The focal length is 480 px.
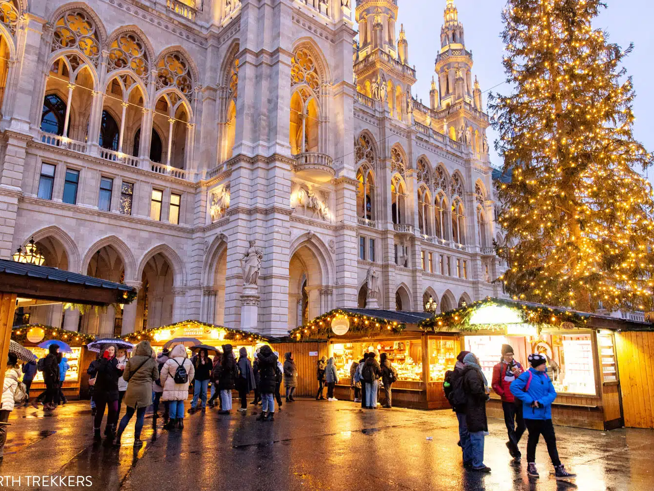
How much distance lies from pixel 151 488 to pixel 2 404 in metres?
3.03

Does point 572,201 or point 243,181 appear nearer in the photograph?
point 572,201

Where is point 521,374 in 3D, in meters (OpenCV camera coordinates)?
(3.04, 2.01, 7.35)

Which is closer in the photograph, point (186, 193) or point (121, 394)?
point (121, 394)

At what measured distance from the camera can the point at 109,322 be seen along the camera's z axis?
1099 inches

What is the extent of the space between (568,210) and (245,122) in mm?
17541

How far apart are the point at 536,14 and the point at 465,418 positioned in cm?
1828

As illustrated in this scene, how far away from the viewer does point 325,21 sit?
32.0 m

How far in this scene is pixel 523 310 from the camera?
11931 millimetres

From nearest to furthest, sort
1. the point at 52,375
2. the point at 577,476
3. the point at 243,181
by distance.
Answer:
the point at 577,476, the point at 52,375, the point at 243,181

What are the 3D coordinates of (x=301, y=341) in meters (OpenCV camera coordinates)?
(-1.05, 3.94, 19.64)

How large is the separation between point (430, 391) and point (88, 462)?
1034 cm

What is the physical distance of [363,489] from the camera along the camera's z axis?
6.15 meters

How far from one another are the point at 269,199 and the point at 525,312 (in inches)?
671

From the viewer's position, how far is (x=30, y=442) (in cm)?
921

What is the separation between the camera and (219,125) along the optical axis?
100.0ft

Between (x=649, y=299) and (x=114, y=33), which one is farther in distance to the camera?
(x=114, y=33)

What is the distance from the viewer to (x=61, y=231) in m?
24.3

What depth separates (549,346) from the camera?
493 inches

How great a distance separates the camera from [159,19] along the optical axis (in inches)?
1170

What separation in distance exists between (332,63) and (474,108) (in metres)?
23.5

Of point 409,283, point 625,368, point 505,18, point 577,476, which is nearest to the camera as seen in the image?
point 577,476

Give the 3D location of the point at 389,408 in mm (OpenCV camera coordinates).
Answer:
(2025, 5245, 15289)
